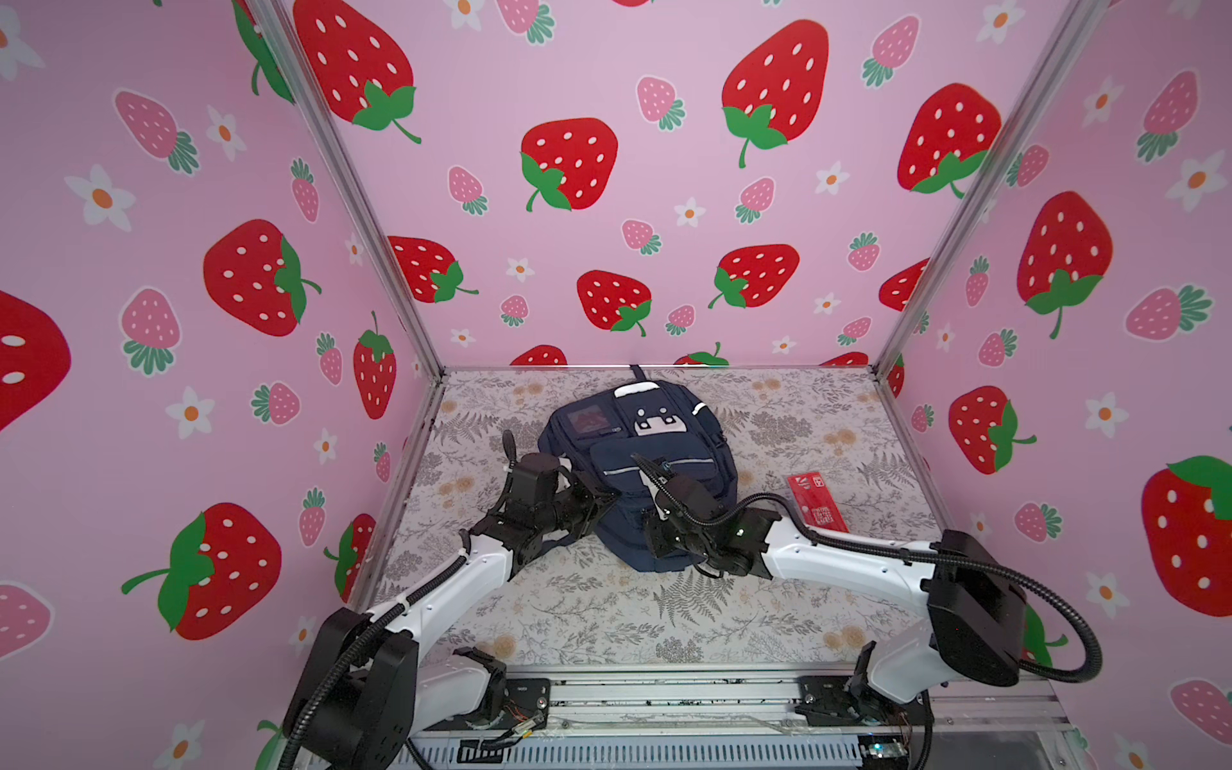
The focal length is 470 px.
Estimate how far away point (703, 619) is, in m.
0.844
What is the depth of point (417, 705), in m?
0.484
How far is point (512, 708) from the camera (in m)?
0.744
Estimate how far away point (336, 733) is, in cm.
41.0
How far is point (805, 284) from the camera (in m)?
1.097
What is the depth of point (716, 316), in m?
1.160
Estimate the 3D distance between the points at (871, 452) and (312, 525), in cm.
113.7
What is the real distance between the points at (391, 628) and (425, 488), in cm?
62.0
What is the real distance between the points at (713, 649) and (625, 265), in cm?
79.9
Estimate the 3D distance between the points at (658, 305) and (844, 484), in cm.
59.0
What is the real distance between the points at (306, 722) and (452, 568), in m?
0.184
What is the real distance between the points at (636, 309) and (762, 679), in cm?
81.7
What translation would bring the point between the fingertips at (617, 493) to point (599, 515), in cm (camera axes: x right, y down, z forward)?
-2.8, 2.8, -5.9
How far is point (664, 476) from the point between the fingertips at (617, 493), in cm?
15.2
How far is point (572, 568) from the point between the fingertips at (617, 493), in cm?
18.8
